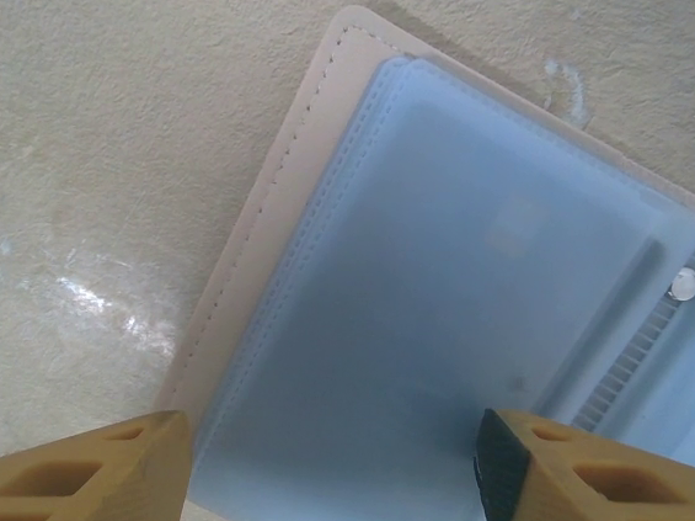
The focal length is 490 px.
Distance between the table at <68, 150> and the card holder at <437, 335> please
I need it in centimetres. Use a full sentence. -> From the table at <68, 150> to the card holder at <437, 335> it is 8.4 cm.
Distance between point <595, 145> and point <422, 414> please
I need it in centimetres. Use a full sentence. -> From point <595, 145> to point <422, 414> it is 6.3 cm.
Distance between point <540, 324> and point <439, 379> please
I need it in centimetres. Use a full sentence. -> From point <540, 324> to point <439, 379> it is 2.3 cm.
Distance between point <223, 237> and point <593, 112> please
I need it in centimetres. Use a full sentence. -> From point <223, 237> to point <593, 112> it is 7.6 cm.
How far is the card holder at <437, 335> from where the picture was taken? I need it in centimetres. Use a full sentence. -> From the lens, the card holder at <437, 335> is about 9.7 cm away.
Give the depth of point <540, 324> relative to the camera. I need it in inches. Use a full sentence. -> The estimated depth of point <540, 324> from the camera is 3.8 in.
